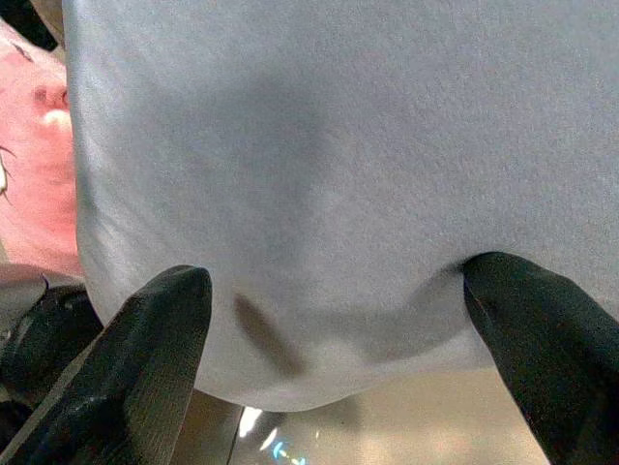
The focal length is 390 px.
Along the viewing direction, how far away is the spot at (x=403, y=43)? [centimeters]
7.9
Along the viewing direction, how far away is the spot at (x=510, y=297)? [centimeters]
8.1
Along the viewing direction, how far away is the spot at (x=413, y=62)? [centimeters]
8.0
Along the viewing direction, how far away is the spot at (x=194, y=290)? [centimeters]
9.2
Along the viewing direction, how far away is the spot at (x=468, y=87)? [centimeters]
8.1
Along the viewing direction, how far away is the spot at (x=186, y=217)? [centimeters]
12.2
The spot at (x=160, y=223) from the spot at (x=413, y=62), distance? [centimeters]
9.3
